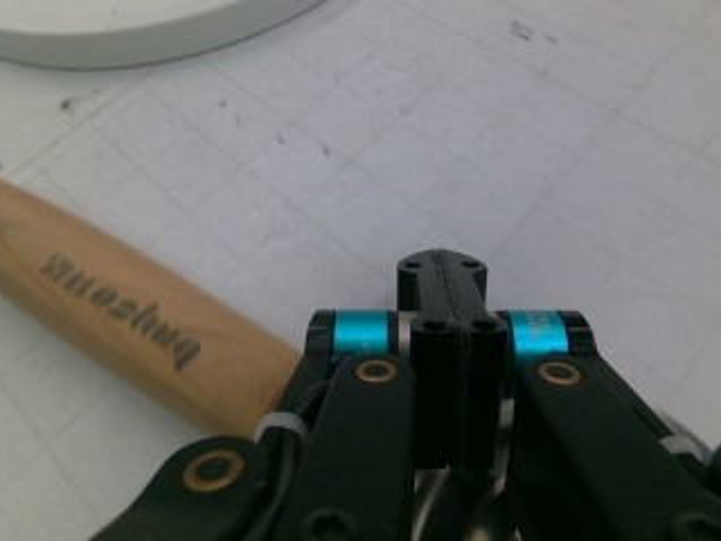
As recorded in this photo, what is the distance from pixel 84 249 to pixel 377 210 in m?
0.069

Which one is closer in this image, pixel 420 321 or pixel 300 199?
pixel 420 321

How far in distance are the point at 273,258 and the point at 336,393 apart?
0.225ft

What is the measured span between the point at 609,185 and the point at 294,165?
0.086 meters

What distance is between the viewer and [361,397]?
6.4cm

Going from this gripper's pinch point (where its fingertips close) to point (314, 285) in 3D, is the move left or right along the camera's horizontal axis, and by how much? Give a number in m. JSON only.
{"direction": "left", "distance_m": 0.028}

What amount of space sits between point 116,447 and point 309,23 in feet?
0.459

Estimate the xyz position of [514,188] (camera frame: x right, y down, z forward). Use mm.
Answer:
(41, -22, 127)

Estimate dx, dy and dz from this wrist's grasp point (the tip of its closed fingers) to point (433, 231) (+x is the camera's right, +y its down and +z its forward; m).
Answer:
(0.002, -0.018, 0.012)

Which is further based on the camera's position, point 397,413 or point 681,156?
point 681,156

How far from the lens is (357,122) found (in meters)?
0.145

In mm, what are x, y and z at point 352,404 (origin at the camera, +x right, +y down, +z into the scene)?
(-1, 17, 63)

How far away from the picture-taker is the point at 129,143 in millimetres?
154

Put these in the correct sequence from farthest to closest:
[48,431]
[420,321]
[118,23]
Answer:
[118,23] → [48,431] → [420,321]

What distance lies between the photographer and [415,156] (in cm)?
13.6

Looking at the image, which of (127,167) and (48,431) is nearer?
(48,431)

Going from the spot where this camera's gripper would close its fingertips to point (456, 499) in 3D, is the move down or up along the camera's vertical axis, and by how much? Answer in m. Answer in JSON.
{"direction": "down", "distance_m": 0.029}

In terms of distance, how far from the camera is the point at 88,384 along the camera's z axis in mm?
121

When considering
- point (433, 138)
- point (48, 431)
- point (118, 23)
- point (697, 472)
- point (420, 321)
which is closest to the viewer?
point (697, 472)

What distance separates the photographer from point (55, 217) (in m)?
0.117

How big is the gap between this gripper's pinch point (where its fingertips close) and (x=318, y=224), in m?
0.038

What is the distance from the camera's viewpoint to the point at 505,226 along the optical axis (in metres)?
0.122

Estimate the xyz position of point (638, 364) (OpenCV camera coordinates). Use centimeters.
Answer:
(6.1, 2.0, 10.3)

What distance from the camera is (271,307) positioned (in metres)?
0.122

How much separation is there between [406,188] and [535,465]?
0.084 metres

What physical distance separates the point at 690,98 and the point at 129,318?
0.155 meters

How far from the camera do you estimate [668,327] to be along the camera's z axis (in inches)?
4.15
